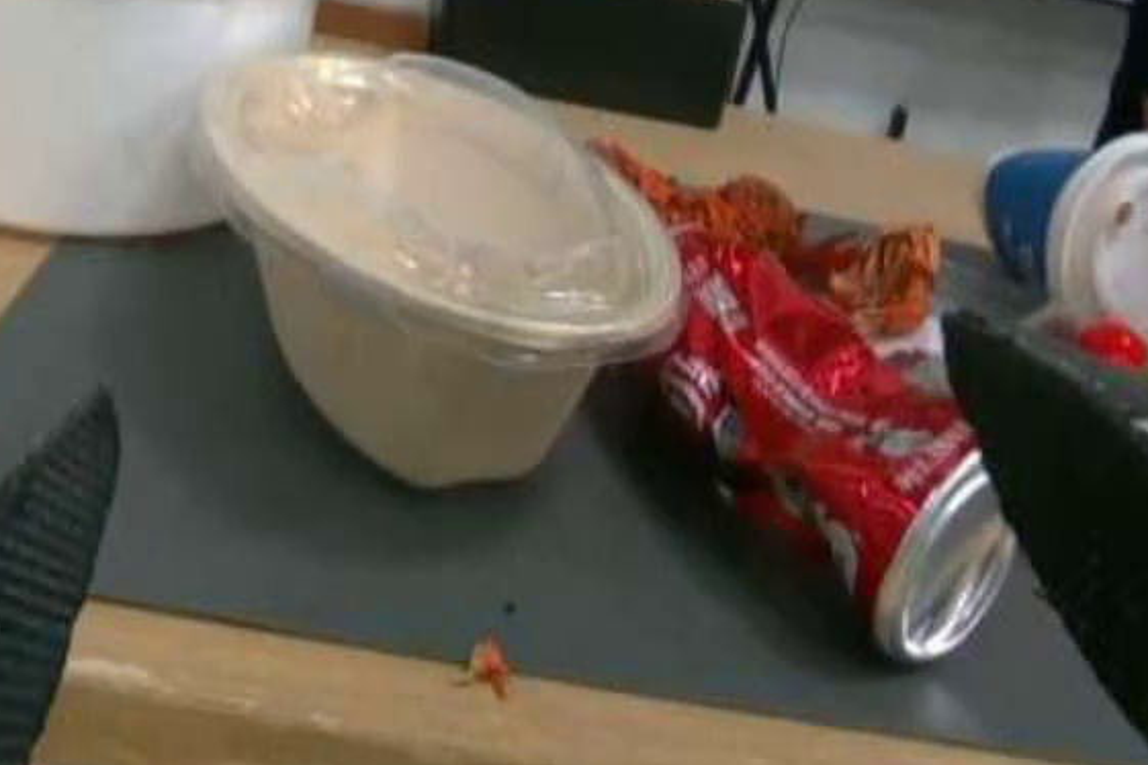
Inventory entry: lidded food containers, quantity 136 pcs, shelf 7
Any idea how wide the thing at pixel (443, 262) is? Around 0.170 m
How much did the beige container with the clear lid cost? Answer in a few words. Can't tell from the photo.
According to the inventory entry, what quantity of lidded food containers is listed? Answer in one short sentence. The entry lists 136 pcs of lidded food containers.
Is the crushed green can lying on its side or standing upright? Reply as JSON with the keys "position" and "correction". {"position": "lying on its side", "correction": "the crushed can is red, not green"}
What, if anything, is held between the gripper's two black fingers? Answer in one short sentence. The gripper isn't holding anything; its fingers are open.
